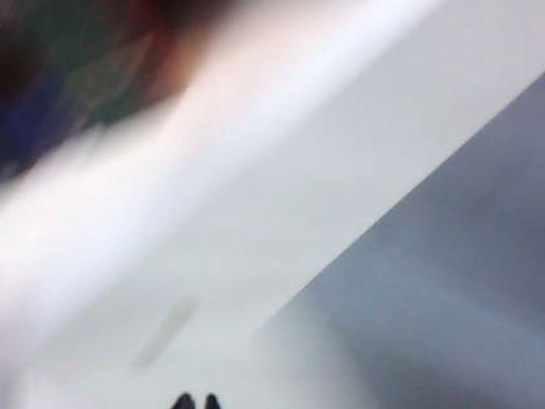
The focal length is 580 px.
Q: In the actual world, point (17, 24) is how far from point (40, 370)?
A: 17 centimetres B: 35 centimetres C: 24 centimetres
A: C
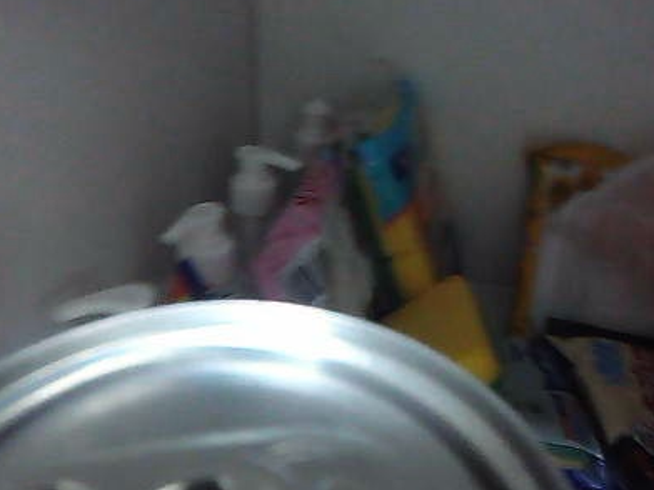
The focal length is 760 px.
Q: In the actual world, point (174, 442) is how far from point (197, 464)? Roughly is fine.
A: 1 centimetre
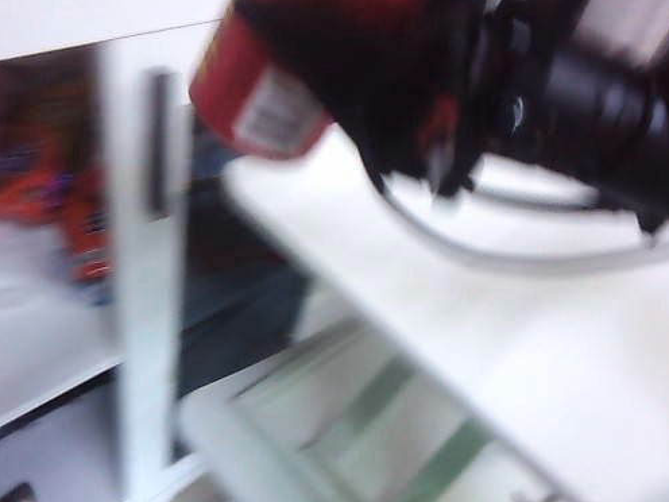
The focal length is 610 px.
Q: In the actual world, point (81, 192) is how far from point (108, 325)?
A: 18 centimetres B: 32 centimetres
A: A
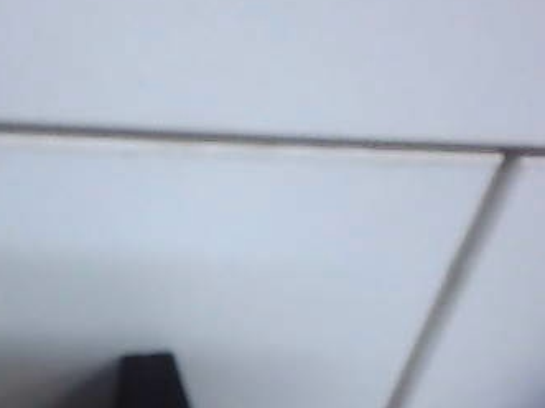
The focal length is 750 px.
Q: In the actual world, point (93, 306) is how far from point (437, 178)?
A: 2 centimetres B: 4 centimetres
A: B
